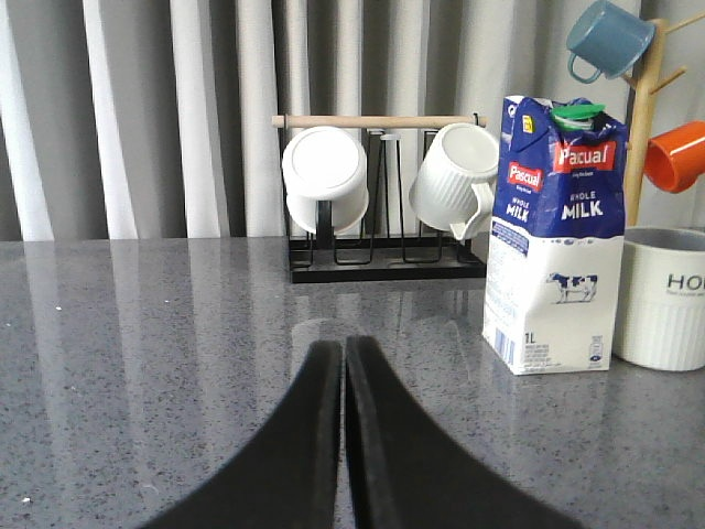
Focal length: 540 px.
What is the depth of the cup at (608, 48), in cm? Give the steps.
Physical span ≈ 8.5 cm
Opposite edges: (571, 30), (635, 62)
Span in the image = sqrt((635 - 571)^2 + (62 - 30)^2) = 72 px
Distance = focal length * physical span / span in the image = 540 * 8.5 / 72 = 63.8 cm
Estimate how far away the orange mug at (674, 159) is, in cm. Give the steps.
Physical span ≈ 7.7 cm
Opposite edges: (674, 129), (674, 192)
Span in the image = 192 - 129 = 63 px
Distance = focal length * physical span / span in the image = 540 * 7.7 / 63 = 66.0 cm
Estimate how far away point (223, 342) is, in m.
0.449
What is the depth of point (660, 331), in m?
0.392
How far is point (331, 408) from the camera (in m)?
0.086
